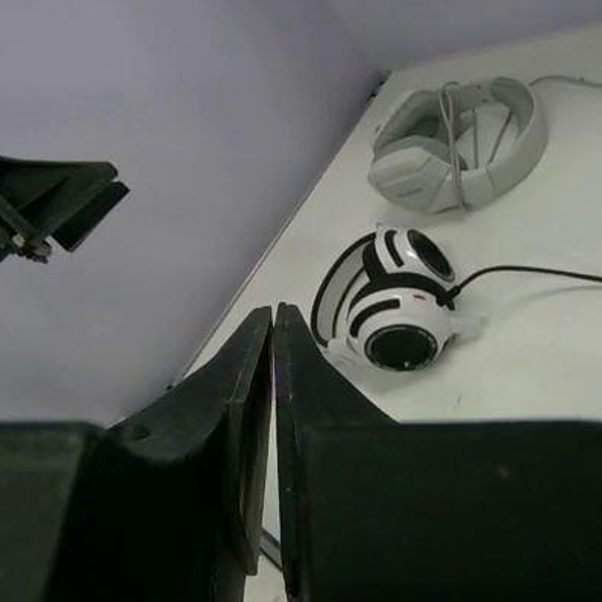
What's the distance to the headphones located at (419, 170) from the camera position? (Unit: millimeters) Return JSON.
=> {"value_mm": 651}
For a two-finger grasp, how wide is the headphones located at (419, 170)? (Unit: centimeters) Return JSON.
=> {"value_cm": 19.2}
